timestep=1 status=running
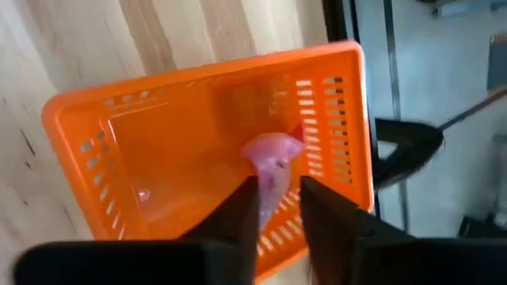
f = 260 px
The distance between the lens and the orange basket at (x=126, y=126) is 5.7 inches.
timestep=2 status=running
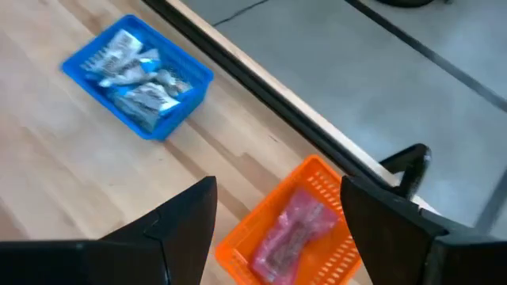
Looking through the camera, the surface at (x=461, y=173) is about 51.1 inches away.
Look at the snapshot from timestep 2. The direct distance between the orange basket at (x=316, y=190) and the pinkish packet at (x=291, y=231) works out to 2.4 inches.
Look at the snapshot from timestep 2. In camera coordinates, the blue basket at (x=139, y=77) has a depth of 12.7 inches.
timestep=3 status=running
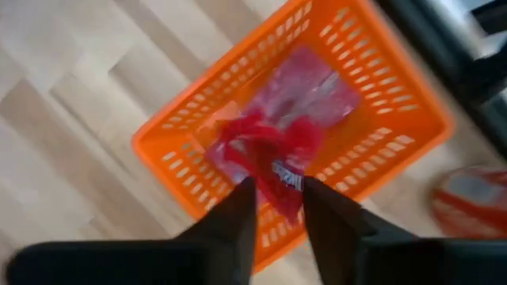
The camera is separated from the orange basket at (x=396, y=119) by 6.8 inches.
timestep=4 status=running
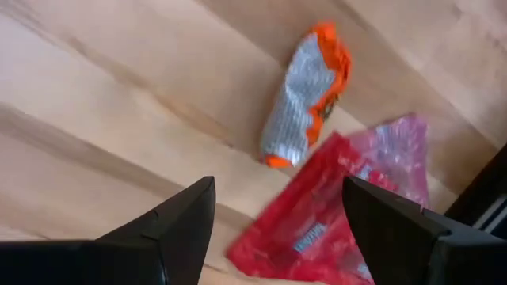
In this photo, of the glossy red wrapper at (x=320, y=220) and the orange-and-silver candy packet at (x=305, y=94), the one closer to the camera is the orange-and-silver candy packet.
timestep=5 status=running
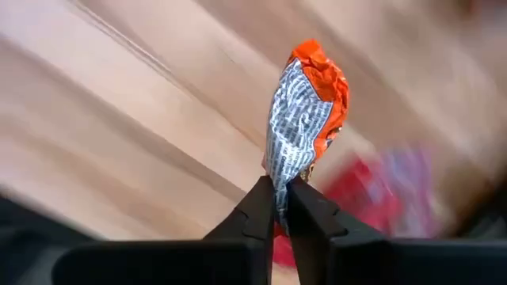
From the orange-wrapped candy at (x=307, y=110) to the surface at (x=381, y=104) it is 4.8 inches.
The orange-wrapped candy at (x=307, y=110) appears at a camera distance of 3.7 inches.
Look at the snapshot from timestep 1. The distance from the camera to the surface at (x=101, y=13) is 5.2 inches.
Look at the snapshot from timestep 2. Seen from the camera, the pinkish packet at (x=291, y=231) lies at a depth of 12.2 inches.
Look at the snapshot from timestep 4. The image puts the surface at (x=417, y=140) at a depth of 6.8 inches.
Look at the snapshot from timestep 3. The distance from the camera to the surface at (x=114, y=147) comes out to 8.3 inches.
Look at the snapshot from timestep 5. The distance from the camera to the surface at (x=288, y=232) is 3.8 inches.
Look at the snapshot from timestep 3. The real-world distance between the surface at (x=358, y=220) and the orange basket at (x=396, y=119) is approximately 5.1 inches.
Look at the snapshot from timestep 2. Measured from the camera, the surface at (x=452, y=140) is 53.4 inches away.
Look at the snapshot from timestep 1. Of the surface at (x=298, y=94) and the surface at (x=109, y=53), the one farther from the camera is the surface at (x=298, y=94).
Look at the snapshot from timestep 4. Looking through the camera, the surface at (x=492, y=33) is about 6.2 inches away.
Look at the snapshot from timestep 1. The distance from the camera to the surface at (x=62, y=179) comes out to 5.3 inches.
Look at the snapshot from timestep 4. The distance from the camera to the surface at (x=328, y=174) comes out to 6.4 inches.
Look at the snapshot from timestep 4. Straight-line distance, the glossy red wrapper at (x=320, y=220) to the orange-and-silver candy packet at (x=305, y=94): 3.3 inches.
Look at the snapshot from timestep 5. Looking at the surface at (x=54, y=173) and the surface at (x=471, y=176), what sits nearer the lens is the surface at (x=54, y=173).
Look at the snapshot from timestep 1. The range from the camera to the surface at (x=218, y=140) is 6.8 inches.
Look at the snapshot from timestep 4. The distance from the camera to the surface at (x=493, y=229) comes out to 7.0 inches.
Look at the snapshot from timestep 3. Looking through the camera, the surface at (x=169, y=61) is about 7.8 inches away.
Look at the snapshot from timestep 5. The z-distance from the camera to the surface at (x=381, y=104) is 7.6 inches.
